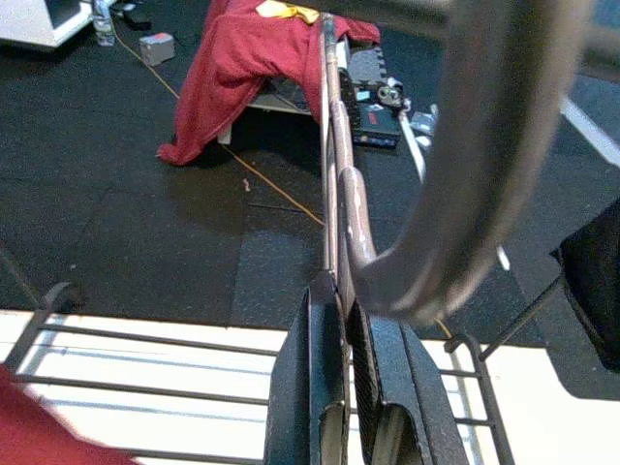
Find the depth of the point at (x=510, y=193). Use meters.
I'd say 0.067 m.

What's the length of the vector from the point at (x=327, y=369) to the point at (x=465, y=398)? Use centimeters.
About 107.0 cm apart.

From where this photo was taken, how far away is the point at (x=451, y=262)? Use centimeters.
Close to 6.7 cm.

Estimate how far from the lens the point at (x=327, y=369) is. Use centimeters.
It's 7.1 cm away.

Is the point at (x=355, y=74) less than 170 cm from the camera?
Yes

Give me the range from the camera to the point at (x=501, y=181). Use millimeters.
About 67 mm.

